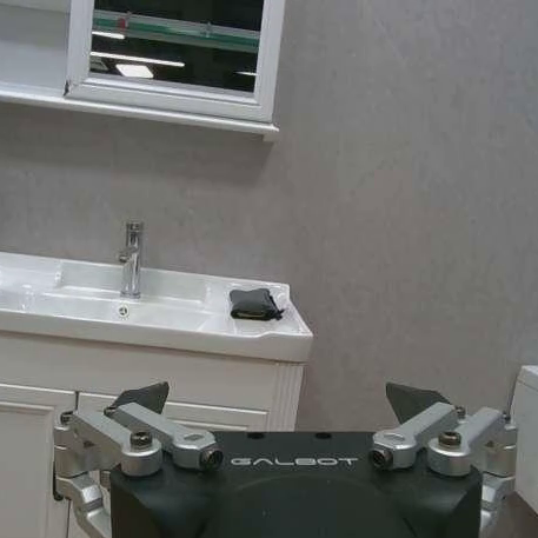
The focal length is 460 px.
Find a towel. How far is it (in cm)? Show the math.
Pixel: (256, 304)
Endpoints: (230, 305), (276, 303)
Size in pixels = sqrt((276 - 230)^2 + (305 - 303)^2) = 46 px
Actual size ≈ 11.1 cm
Distance = focal length * actual size / size in pixels = 460 * 11.1 / 46 = 111.0 cm
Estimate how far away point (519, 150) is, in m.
1.183
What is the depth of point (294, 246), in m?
1.218
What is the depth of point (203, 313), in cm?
110.9
